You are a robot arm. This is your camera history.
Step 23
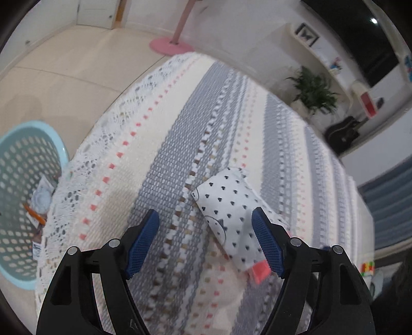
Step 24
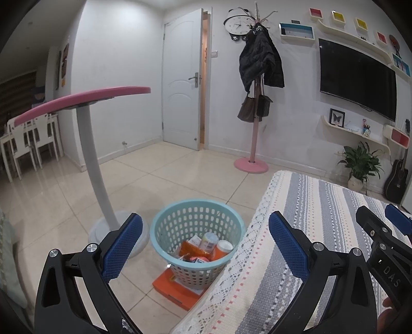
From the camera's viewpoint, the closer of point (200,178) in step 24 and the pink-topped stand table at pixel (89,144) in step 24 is the pink-topped stand table at pixel (89,144) in step 24.
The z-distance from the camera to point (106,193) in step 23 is 4.1 inches.
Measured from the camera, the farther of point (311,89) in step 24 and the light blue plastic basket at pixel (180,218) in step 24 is point (311,89) in step 24.
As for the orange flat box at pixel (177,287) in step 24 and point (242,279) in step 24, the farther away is the orange flat box at pixel (177,287) in step 24.
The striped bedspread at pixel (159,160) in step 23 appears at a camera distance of 5.2 inches.
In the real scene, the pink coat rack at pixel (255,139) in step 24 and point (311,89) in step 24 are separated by 33.3 inches, point to point.
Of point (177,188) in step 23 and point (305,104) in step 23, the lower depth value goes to point (177,188) in step 23.
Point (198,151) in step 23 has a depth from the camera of 6.0 inches.
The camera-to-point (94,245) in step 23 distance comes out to 3.3 inches.
